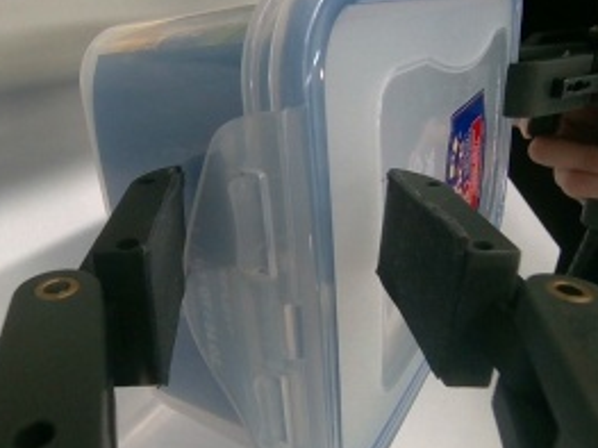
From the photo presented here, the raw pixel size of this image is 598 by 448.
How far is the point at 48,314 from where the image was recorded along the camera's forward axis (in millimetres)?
65

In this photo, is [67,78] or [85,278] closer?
[85,278]

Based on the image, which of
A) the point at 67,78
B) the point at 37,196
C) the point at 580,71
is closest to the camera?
the point at 37,196

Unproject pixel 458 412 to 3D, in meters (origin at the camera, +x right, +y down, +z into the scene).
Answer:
(0.097, 0.116, 0.314)

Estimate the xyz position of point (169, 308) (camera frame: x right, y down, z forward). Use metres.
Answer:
(-0.024, 0.016, 0.090)

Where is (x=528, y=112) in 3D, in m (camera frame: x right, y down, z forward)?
(0.105, -0.051, 0.237)

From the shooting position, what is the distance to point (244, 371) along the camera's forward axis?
12.4 cm

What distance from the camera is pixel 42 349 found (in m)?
0.059

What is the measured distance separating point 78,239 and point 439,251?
0.147 metres

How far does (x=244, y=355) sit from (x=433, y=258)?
0.055 metres

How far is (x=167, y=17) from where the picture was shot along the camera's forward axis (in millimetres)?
278

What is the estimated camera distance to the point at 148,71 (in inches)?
4.66

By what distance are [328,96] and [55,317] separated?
0.066 meters

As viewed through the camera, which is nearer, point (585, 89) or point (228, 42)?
point (228, 42)

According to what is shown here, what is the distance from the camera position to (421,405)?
0.291 meters

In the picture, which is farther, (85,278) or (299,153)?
(299,153)

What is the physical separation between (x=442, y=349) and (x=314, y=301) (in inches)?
1.05

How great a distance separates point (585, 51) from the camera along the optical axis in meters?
0.265

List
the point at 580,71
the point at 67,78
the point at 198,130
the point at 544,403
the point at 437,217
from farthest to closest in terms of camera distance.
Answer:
1. the point at 580,71
2. the point at 67,78
3. the point at 198,130
4. the point at 437,217
5. the point at 544,403

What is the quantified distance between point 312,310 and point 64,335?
0.175 ft

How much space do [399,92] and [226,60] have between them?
2.64 inches

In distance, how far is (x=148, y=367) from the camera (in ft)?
0.267

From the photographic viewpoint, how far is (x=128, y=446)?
16.5cm
